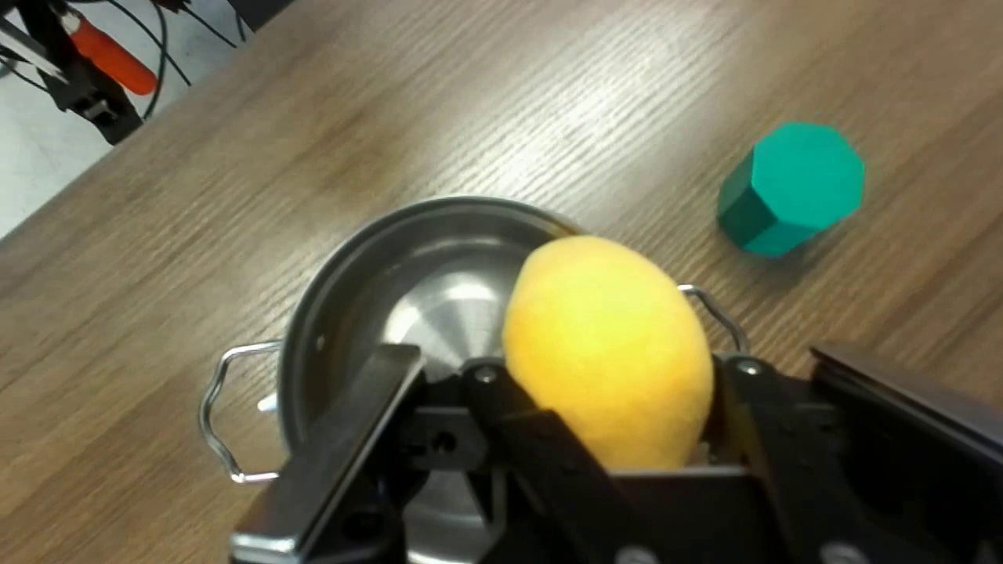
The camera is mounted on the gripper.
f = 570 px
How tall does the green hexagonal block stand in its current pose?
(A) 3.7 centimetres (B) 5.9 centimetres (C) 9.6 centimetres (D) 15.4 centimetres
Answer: (A)
